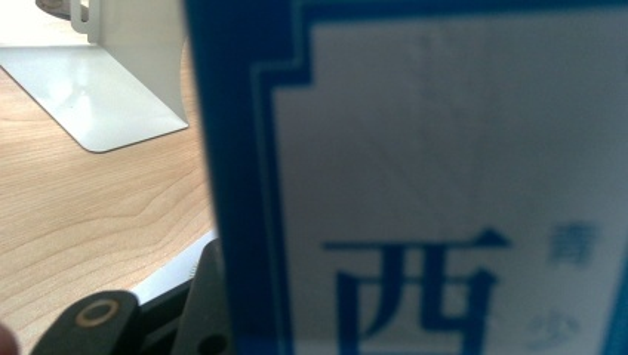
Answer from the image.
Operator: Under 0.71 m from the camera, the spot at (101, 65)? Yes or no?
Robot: Yes
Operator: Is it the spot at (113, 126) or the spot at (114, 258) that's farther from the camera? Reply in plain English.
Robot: The spot at (113, 126) lies farther out.
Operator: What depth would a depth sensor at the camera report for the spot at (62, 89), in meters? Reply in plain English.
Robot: Estimated at 0.25 m.
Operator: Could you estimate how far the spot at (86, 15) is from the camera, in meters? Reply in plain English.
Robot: That's 0.30 m.
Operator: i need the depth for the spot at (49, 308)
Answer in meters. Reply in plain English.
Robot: Its depth is about 0.15 m.
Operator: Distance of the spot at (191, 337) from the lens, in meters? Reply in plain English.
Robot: Roughly 0.06 m from the viewpoint.
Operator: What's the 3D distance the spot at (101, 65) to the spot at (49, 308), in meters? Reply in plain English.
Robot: ~0.23 m
